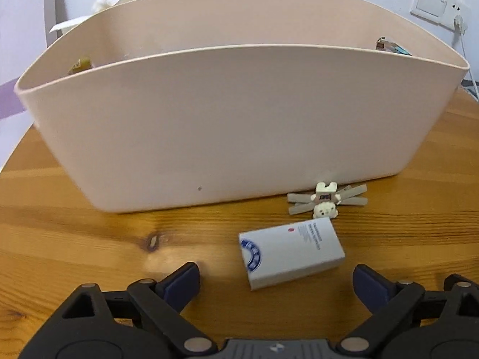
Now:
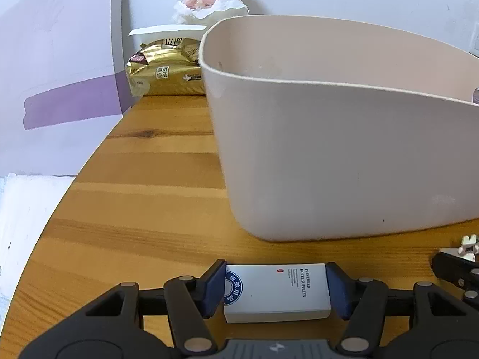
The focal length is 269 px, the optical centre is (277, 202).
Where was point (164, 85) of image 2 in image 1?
hidden
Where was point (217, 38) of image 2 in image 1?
[86, 31]
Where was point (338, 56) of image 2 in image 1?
[217, 24]
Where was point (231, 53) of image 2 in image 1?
[109, 40]
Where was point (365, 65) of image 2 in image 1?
[248, 28]
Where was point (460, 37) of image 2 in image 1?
out of view
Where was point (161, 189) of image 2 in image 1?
[54, 170]
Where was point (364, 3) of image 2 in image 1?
out of view
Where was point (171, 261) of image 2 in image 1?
[48, 231]
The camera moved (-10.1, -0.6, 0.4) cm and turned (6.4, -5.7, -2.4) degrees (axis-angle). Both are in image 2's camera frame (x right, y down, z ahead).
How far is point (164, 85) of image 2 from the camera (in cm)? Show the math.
Match in image 1: hidden, so can't triangulate
Estimated depth: about 33.5 cm
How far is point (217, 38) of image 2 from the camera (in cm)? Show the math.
Match in image 1: (86, 31)
Lens distortion: too large to triangulate
Estimated depth: about 18.6 cm
